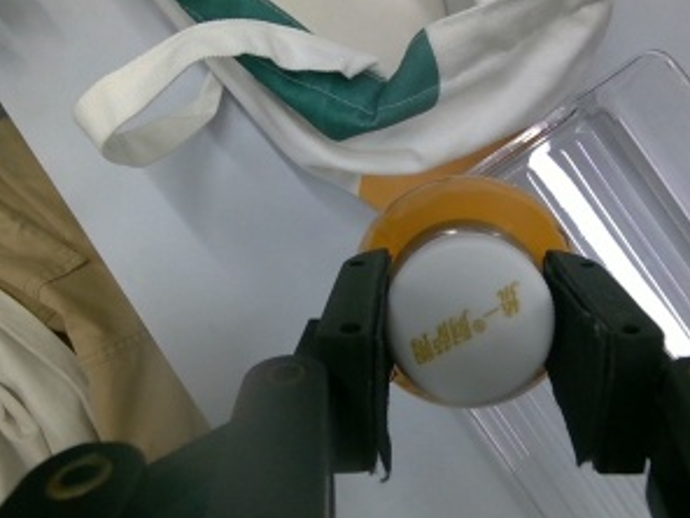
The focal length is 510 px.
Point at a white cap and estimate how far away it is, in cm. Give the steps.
Location: (472, 318)
Opposite edges: (470, 232), (470, 404)
Span in pixels = 404 - 232 = 172 px
Real span ≈ 3.0 cm
Distance = focal length × real span / span in pixels = 510 × 3.0 / 172 = 8.9 cm
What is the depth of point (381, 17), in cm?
29.4
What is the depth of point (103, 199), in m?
0.317
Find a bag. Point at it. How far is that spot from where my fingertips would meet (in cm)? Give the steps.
Where the fingertips would meet: at (461, 288), depth ≈ 11.2 cm
Bag: at (383, 85), depth ≈ 22.0 cm
Ahead = object depth - fingertip depth = 22.0 - 11.2 = 10.8 cm
Right of the fingertips ≈ -2.5 cm
Down from the fingertips ≈ -8.2 cm
Distance = √(ahead² + right² + down²) = √(10.8² + (-2.5)² + (-8.2)²) = 13.8 cm
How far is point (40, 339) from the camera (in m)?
0.391
